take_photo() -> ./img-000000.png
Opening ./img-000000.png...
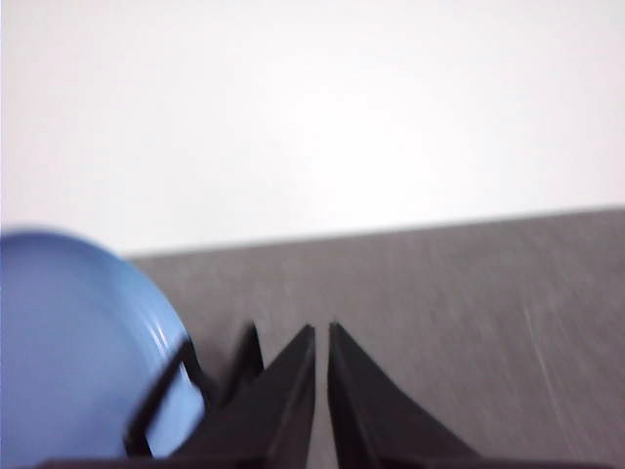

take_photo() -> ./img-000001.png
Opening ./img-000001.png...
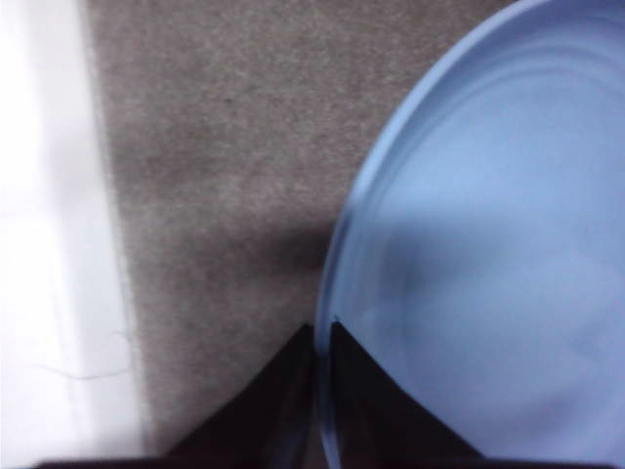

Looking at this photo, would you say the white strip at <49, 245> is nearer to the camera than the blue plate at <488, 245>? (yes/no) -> yes
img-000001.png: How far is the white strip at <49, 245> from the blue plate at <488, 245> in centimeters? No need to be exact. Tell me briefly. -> ~14 centimeters
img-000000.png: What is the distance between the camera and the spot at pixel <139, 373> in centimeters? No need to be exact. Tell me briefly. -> About 35 centimeters.
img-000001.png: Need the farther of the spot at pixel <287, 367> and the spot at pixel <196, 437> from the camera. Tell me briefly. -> the spot at pixel <287, 367>
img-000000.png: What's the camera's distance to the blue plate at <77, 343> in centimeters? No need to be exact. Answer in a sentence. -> It's 33 centimeters away.
